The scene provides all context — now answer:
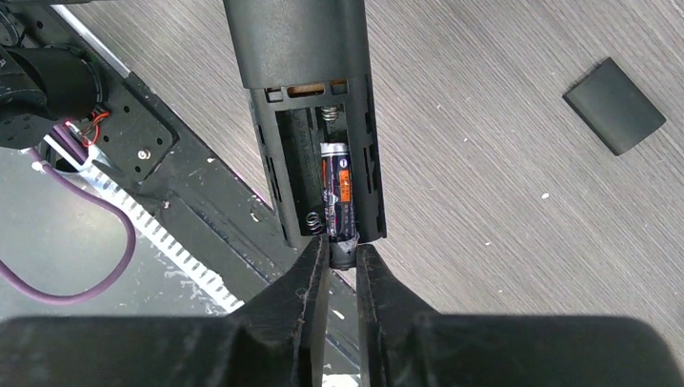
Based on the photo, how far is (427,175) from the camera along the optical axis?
34.8 centimetres

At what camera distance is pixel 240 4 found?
114 millimetres

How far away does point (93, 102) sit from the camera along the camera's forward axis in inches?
14.44

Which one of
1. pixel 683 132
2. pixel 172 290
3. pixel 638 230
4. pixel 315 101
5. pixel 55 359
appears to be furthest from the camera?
pixel 172 290

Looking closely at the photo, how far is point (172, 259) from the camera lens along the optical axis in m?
0.43

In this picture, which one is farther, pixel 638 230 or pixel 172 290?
pixel 172 290

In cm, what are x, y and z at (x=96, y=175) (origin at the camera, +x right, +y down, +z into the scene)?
(-24.7, -1.8, 41.9)

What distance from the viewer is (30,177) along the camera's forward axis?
0.44 m

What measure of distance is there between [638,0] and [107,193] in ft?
1.59

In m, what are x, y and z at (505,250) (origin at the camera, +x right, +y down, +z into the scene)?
(0.143, 0.050, 0.355)

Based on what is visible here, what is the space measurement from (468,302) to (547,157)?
150 mm

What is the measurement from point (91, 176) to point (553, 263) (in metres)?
0.45

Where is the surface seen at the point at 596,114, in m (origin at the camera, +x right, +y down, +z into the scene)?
(0.187, -0.058, 0.297)

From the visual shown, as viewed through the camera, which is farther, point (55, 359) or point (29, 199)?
point (29, 199)

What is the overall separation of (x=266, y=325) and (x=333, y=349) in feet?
1.25

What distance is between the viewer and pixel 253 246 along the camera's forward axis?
0.41 meters

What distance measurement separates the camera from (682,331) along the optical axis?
34.5 cm

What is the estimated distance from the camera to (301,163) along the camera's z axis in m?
0.14

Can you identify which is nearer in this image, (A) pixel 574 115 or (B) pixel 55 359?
(B) pixel 55 359

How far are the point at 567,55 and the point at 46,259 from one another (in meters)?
0.56

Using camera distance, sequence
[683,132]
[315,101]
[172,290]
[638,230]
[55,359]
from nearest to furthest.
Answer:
[55,359] → [315,101] → [683,132] → [638,230] → [172,290]

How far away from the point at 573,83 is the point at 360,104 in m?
0.24

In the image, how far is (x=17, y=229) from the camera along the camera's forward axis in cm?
46.8
